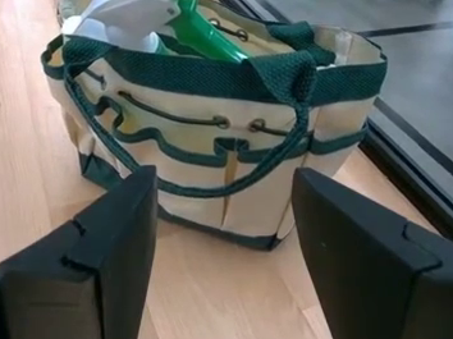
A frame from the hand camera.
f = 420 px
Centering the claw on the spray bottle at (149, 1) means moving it 0.03 meters to the left and 0.04 meters up.
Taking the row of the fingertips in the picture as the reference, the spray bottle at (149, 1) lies above it.
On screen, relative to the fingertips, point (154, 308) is lower.
